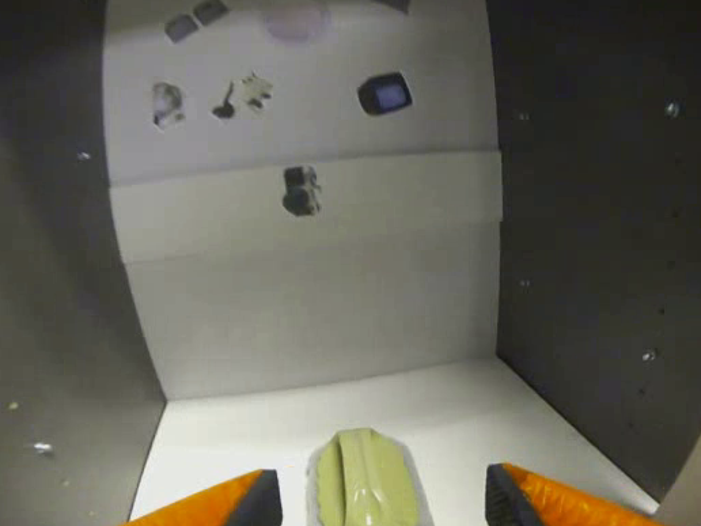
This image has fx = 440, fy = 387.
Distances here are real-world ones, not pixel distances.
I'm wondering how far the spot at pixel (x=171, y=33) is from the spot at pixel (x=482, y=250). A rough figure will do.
Around 382 mm, point to point.
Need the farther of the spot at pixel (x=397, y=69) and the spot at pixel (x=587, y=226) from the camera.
The spot at pixel (x=397, y=69) is farther.
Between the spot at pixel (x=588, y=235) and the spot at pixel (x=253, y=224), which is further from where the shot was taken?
That's the spot at pixel (x=253, y=224).
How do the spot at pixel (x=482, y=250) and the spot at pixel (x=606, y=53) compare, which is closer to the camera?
It looks like the spot at pixel (x=606, y=53) is nearer.
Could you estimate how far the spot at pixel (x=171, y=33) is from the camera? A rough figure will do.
The camera is 319 mm from the spot at pixel (x=171, y=33).
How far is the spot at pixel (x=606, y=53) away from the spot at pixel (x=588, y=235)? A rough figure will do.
Around 144 mm, point to point.
